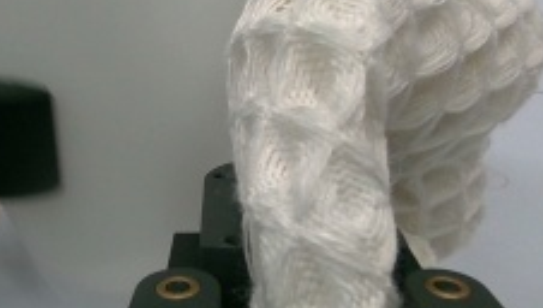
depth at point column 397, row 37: 79 millimetres
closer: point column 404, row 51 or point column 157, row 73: Point column 404, row 51
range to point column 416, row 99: 89 millimetres
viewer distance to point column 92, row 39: 102 millimetres
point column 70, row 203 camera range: 118 millimetres
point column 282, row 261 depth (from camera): 68 millimetres
